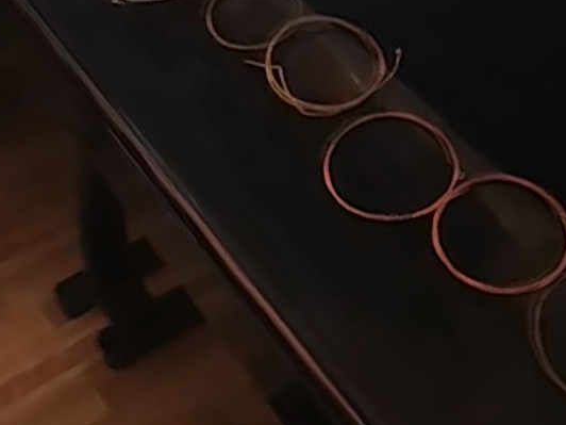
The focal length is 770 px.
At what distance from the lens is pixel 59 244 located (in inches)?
53.36

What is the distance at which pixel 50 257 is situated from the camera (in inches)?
52.58

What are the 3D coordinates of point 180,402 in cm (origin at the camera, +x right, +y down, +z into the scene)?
(-15.6, 28.7, 116.5)

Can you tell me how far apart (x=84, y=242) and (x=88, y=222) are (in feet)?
0.12

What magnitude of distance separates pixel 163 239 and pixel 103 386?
0.852 feet

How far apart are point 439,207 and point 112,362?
0.91 meters

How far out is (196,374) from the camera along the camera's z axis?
1.19 metres

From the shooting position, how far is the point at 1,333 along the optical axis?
1.23 m

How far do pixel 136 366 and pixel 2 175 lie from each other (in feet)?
1.67

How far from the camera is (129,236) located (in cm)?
126.9

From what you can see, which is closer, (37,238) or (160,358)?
(160,358)

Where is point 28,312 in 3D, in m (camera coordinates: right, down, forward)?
(-0.421, 0.165, 1.254)

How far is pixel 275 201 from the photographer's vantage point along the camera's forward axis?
777 millimetres

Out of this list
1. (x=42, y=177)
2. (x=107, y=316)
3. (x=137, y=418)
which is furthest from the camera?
(x=42, y=177)

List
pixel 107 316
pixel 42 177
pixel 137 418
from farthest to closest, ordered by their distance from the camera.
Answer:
pixel 42 177, pixel 107 316, pixel 137 418

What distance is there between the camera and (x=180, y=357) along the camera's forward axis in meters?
1.21

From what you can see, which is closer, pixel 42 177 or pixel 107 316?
pixel 107 316

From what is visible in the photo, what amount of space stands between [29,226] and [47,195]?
6.6cm

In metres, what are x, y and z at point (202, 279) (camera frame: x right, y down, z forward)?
(-0.139, 0.115, 1.321)

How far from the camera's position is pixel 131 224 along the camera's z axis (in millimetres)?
1267

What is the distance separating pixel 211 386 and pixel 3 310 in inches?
14.94

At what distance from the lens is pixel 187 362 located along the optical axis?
3.933 ft

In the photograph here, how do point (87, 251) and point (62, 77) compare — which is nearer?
point (87, 251)
